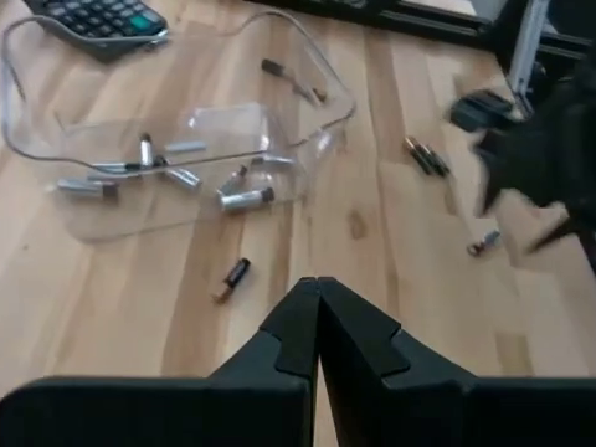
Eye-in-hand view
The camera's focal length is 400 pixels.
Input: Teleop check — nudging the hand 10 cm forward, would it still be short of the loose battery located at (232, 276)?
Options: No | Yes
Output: Yes
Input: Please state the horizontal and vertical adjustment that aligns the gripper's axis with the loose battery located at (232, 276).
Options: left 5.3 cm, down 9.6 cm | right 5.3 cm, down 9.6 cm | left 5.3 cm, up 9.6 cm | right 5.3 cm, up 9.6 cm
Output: left 5.3 cm, down 9.6 cm
